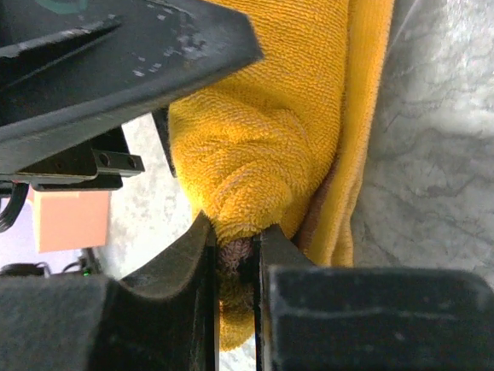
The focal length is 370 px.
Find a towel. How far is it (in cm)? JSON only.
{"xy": [270, 130], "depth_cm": 12.3}
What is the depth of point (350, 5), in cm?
13.9
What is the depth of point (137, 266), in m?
0.413
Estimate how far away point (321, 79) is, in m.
0.129
